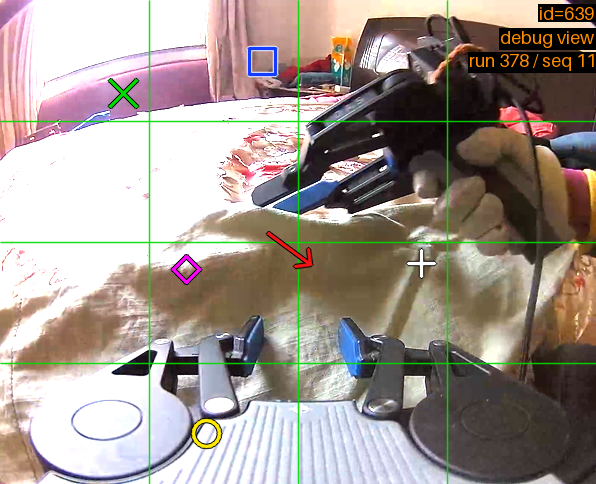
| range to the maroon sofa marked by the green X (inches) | 55 |
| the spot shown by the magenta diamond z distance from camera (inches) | 6 |
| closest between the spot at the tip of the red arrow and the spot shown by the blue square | spot at the tip of the red arrow |
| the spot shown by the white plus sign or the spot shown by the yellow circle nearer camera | spot shown by the yellow circle |
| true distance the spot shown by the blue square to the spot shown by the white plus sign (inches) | 90 |
